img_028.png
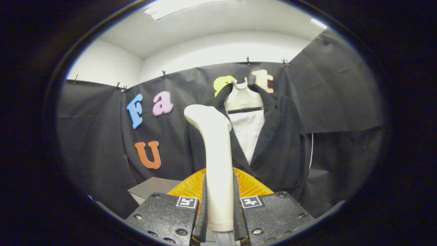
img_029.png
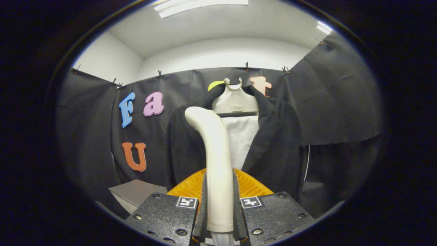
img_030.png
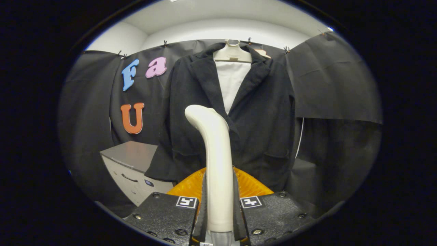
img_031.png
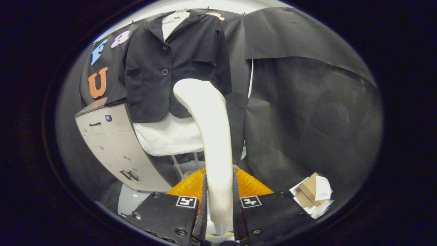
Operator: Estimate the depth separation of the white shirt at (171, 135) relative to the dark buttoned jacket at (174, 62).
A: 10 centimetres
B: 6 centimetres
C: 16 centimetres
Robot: A
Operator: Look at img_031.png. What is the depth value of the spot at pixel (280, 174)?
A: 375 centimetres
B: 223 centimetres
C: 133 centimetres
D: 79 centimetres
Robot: D
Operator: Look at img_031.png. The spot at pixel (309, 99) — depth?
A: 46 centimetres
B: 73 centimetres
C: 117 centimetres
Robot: A
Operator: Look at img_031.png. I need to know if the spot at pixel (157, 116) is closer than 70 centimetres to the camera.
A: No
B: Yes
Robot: B
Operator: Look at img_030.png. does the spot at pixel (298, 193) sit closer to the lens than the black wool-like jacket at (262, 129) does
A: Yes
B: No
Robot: B
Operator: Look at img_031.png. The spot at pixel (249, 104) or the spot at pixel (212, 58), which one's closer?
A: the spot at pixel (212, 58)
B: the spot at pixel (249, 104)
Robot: A
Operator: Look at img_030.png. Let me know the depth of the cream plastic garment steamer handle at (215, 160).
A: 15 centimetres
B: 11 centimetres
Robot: B
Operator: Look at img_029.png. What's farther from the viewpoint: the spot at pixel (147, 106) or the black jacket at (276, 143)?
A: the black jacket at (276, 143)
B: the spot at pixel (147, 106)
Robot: B
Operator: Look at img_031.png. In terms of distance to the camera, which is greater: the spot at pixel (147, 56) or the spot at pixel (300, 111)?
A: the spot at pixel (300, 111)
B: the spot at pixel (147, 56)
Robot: A
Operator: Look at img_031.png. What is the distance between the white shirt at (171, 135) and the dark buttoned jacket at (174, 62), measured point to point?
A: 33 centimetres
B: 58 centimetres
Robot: A
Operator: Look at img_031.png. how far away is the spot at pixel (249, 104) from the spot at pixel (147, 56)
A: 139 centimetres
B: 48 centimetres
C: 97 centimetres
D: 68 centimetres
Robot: C
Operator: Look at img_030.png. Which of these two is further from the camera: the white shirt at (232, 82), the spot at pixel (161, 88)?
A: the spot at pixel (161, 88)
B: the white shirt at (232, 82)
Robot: A
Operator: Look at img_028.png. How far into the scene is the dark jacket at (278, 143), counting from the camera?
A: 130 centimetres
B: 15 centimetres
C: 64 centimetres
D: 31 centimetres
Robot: D
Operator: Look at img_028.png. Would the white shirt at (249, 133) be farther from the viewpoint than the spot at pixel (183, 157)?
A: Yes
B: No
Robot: B
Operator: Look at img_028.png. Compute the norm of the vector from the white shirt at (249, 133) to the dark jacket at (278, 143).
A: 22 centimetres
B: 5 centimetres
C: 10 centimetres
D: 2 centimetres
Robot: C
